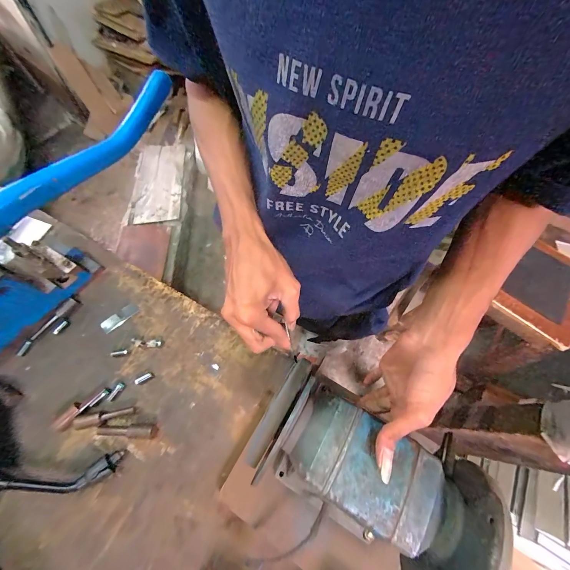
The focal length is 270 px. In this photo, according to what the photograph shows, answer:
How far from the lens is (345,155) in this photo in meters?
0.188

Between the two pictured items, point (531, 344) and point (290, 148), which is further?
point (531, 344)

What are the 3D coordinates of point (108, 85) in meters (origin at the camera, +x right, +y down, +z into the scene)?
(-1.172, -1.323, 1.782)

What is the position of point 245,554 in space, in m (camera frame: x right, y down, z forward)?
(-0.050, 0.341, 0.340)

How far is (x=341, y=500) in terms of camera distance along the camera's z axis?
237 mm

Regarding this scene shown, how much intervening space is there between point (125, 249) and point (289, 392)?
1.285 metres

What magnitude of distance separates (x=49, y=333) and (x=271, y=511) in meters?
0.455

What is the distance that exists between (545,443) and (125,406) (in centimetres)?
59.2

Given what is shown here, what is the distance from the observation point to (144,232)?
134.9 cm

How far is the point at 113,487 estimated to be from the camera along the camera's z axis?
0.368m

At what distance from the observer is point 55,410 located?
0.411 metres

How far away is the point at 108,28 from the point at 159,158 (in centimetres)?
82.8

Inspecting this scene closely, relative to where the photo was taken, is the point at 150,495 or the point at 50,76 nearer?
the point at 150,495

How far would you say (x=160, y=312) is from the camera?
0.485 metres

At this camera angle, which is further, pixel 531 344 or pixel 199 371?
pixel 531 344

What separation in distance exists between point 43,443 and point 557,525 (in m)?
1.045

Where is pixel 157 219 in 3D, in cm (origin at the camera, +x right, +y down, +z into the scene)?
(-67.0, -34.6, 140.8)

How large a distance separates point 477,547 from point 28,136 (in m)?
2.519

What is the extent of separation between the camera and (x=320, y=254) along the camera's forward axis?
32.0 cm

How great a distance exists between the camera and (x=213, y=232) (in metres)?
1.493

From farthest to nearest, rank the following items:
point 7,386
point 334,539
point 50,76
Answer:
point 50,76 > point 7,386 > point 334,539

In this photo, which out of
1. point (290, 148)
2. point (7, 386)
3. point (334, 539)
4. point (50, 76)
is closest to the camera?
point (290, 148)

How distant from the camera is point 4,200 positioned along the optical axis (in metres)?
0.382
